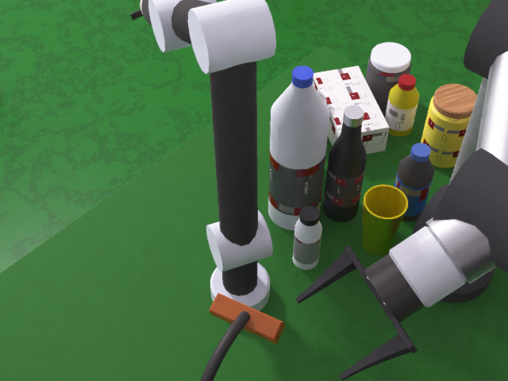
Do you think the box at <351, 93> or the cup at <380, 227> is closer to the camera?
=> The cup is closest.
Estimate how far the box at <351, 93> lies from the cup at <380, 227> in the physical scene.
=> ~0.33 m
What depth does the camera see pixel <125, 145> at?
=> It's roughly 2.61 m from the lens.
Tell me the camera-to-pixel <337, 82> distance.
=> I'd estimate 1.45 m.
